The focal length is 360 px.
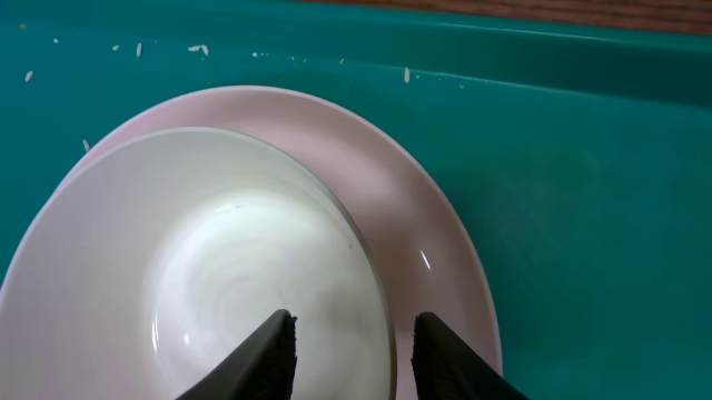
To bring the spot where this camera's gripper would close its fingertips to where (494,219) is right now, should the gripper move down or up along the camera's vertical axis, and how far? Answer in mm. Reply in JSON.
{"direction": "up", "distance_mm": 27}

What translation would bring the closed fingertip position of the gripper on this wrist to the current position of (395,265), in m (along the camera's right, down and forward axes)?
(0.016, -0.010, 0.038)

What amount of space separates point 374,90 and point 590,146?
0.266 feet

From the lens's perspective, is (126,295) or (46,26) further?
(46,26)

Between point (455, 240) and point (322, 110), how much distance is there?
6.7 centimetres

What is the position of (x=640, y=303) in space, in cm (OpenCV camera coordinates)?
(9.3, 3.4, 11.6)

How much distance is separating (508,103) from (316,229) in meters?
0.085

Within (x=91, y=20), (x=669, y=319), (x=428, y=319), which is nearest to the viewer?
(x=428, y=319)

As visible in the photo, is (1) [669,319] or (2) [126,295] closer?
(1) [669,319]

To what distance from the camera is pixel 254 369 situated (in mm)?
63

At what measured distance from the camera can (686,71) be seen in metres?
0.115

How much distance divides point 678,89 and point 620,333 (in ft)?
0.272

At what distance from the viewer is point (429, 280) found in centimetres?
13.0

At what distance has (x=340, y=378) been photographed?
12.9cm

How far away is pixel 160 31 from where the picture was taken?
17.0 cm

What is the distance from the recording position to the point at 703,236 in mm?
114

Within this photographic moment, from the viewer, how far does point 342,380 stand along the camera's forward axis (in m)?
0.129

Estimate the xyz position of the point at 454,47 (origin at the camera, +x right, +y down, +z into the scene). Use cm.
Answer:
(3.8, -5.7, 13.5)

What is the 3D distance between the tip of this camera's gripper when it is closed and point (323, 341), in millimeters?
42

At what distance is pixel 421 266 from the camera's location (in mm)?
131

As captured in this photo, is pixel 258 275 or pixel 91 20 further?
pixel 91 20

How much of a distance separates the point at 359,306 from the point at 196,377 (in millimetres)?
71

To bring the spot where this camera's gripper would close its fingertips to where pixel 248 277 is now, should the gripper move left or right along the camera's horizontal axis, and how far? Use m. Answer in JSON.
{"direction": "left", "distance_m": 0.040}

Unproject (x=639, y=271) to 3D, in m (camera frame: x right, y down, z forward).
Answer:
(0.094, 0.024, 0.117)

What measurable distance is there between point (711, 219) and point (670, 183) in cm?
1.5

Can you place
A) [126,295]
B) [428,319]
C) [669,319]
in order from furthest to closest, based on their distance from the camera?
[126,295]
[669,319]
[428,319]

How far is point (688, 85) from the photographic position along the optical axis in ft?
0.384
